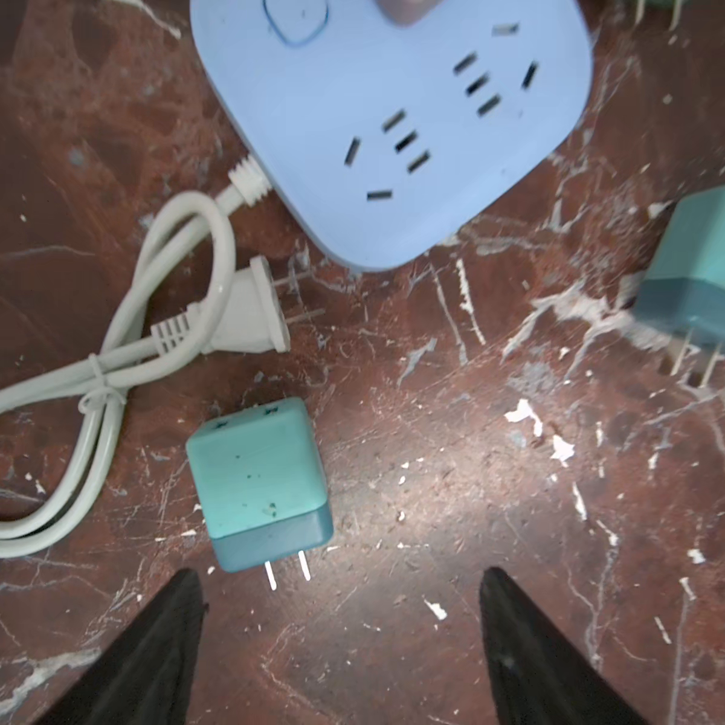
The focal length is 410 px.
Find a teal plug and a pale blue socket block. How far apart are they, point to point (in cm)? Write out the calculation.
Teal plug: pixel (260, 484), depth ≈ 13.5 cm
Pale blue socket block: pixel (391, 113), depth ≈ 11.7 cm
Gap across the image ≈ 11.2 cm
Depth gap = 13.5 - 11.7 = 1.8 cm
Distance = √(gap across the image² + depth gap²) = √(11.2² + 1.8²) = 11.3 cm
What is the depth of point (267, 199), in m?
0.147
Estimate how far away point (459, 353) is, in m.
0.160
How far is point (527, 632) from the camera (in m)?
0.073
